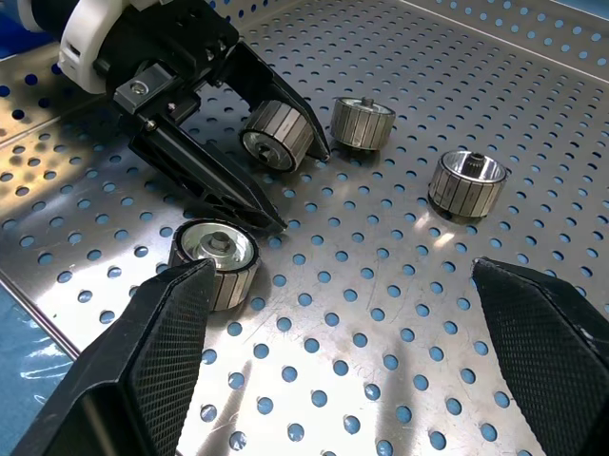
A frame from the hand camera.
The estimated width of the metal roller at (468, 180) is 1.4 in.
